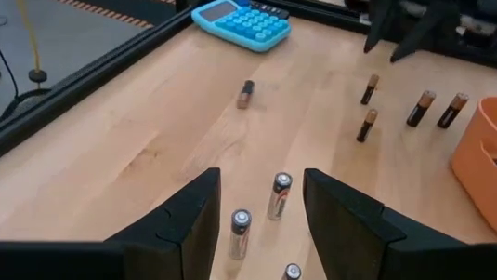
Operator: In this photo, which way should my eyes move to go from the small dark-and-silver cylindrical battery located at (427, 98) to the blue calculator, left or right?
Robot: Left
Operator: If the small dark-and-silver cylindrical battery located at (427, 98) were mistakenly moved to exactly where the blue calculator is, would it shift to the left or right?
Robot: Left
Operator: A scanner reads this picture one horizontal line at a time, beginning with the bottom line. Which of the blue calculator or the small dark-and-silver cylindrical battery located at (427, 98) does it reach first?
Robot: The small dark-and-silver cylindrical battery
